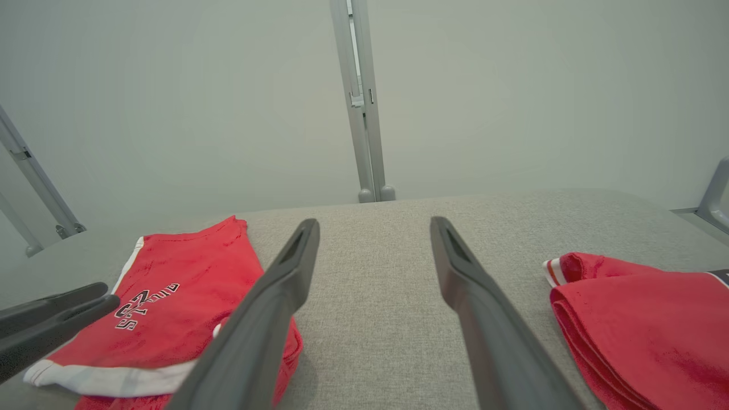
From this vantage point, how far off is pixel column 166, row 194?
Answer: Close to 0.803 meters.
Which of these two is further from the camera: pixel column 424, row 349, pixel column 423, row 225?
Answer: Looks like pixel column 423, row 225.
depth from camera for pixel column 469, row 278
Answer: I'd say 0.081 meters.
